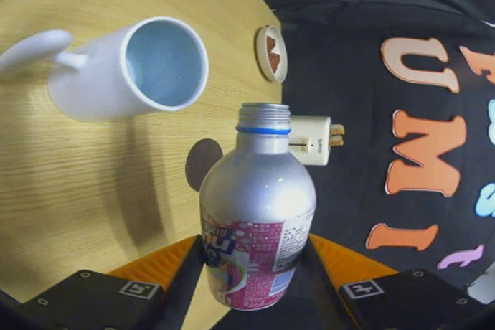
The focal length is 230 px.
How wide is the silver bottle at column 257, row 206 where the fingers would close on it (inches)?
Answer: Around 2.5 inches across.
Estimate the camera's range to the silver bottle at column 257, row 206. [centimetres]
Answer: It's roughly 10.5 centimetres from the lens.
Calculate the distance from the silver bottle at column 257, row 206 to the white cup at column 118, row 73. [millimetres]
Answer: 106 millimetres or so.
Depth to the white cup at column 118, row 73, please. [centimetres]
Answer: I'd estimate 10.2 centimetres.
